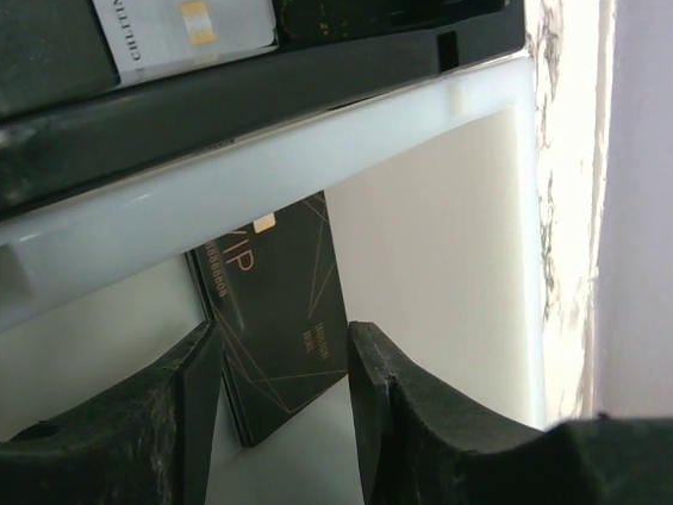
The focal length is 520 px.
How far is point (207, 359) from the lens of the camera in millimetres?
123

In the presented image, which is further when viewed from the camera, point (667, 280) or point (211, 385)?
point (667, 280)

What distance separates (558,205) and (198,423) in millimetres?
303

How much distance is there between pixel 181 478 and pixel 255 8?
134 mm

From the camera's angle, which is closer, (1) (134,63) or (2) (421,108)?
(2) (421,108)

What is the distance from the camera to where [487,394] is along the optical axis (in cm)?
16.7

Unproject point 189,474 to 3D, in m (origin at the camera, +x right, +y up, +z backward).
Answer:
(-0.030, -0.046, -0.103)

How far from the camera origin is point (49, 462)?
0.05 m

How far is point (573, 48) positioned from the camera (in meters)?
0.34

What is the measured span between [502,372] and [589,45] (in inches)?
11.26

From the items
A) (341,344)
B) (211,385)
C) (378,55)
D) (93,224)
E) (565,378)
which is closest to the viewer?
(93,224)

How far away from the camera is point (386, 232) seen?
169mm

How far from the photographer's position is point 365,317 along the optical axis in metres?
0.20

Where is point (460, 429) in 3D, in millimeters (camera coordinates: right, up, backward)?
(17, -25, -72)

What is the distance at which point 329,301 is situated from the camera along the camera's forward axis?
0.20 meters

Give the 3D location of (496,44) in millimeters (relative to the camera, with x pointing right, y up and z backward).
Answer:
(35, 46, -118)

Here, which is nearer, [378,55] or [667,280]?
[378,55]

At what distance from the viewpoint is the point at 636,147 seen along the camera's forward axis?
0.40 meters

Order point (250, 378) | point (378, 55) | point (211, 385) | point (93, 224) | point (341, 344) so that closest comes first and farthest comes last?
point (93, 224), point (378, 55), point (211, 385), point (250, 378), point (341, 344)

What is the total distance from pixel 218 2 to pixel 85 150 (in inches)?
4.30

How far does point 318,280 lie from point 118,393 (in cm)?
10.7

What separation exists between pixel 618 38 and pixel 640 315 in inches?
8.41

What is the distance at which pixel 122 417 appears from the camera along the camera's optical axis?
7.6cm
